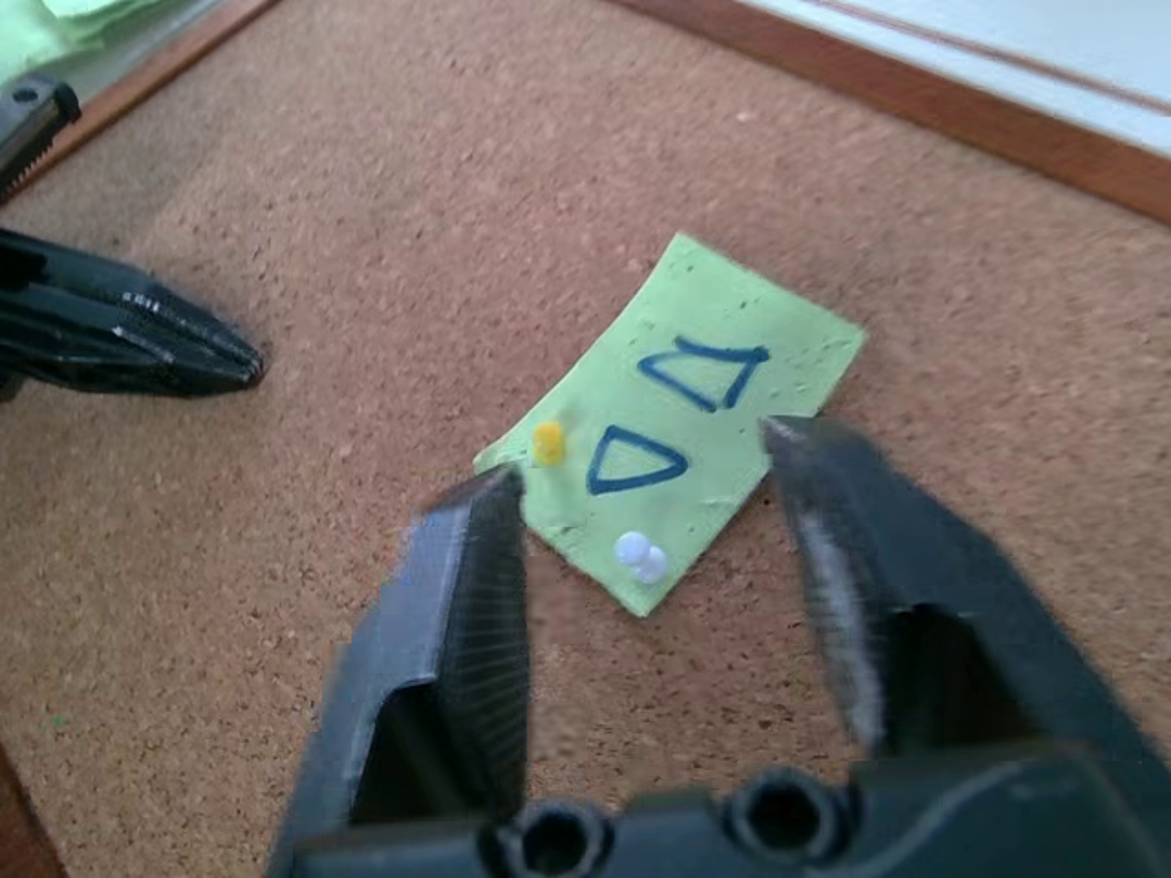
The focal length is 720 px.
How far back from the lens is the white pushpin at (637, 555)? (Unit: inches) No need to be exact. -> around 6in
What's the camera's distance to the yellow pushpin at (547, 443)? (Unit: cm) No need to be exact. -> around 17cm
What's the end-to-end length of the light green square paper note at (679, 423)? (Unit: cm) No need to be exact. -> around 8cm
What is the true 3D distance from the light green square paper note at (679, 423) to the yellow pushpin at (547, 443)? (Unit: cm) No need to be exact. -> around 3cm
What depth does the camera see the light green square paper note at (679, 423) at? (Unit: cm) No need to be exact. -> around 17cm
